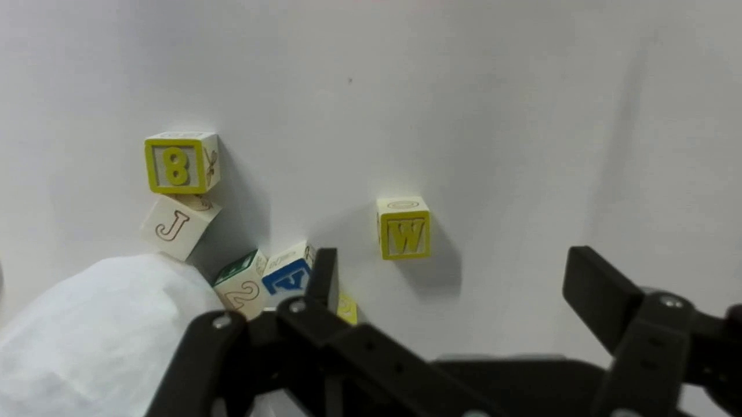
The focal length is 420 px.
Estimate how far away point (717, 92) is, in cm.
26.2
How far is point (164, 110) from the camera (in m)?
0.248
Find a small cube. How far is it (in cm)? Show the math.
Pixel: (181, 152)
Edges: (146, 163), (219, 163)
Size in the image = 219 - 146 = 73 px
True size: about 3.8 cm
Depth = focal length * true size / size in the image = 420 * 3.8 / 73 = 21.9 cm
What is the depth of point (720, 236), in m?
0.291
